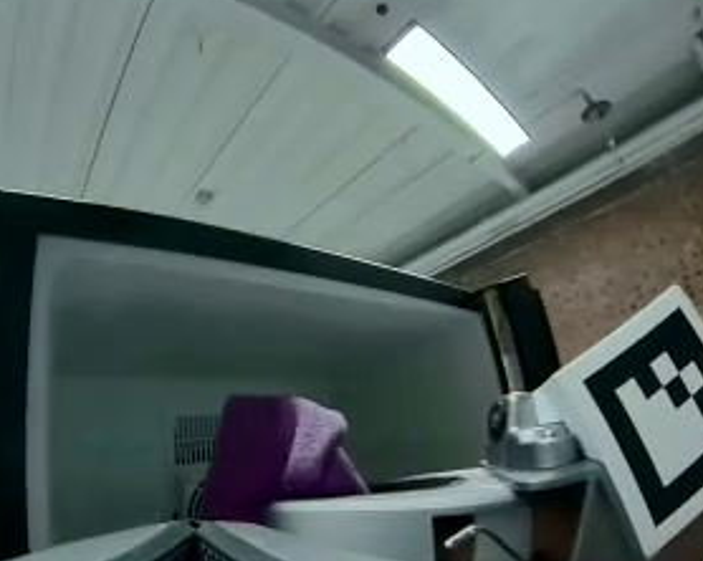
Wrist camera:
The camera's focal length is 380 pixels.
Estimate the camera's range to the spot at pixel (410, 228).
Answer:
Roughly 381.3 cm
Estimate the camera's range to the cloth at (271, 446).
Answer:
Roughly 14.8 cm
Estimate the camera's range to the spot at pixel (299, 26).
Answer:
Roughly 154.6 cm
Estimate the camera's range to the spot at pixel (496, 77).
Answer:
Roughly 225.1 cm
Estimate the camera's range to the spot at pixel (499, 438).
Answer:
Roughly 17.2 cm
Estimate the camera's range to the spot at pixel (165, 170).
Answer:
Roughly 225.0 cm
